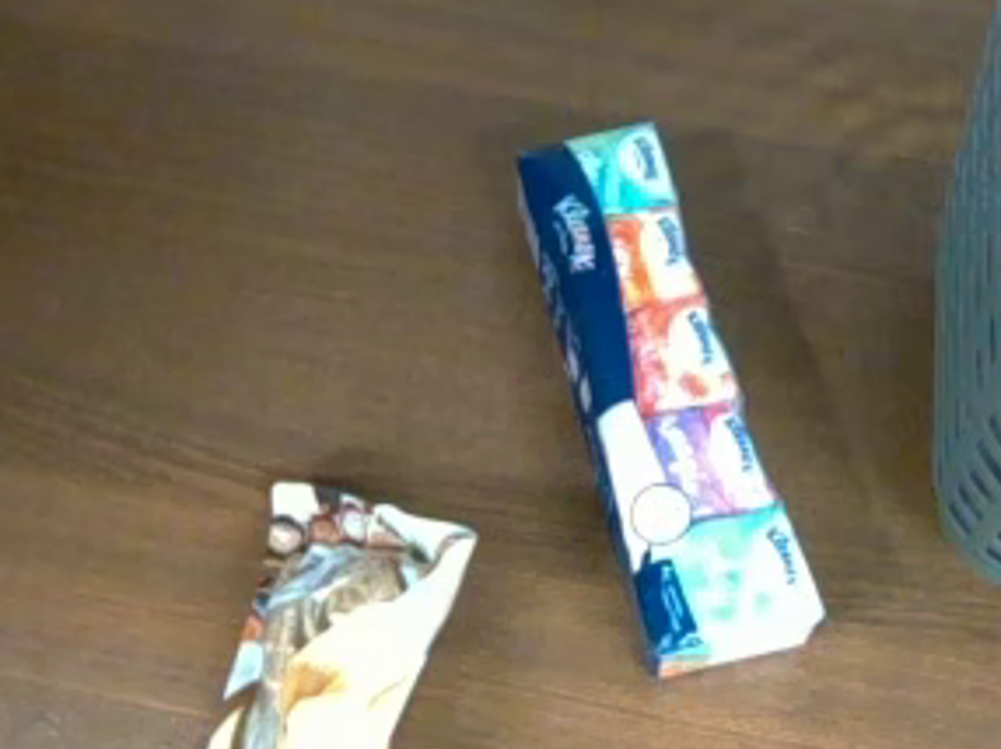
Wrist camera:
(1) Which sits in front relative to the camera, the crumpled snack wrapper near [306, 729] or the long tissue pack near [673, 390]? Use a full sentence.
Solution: Comparing how far the crumpled snack wrapper near [306, 729] and the long tissue pack near [673, 390] are from the camera, the nearer is the crumpled snack wrapper.
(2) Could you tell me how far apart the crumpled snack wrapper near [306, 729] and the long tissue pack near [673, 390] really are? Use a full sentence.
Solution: The 3D distance between the crumpled snack wrapper near [306, 729] and the long tissue pack near [673, 390] comes to 8.3 in.
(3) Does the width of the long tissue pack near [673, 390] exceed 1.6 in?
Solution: yes
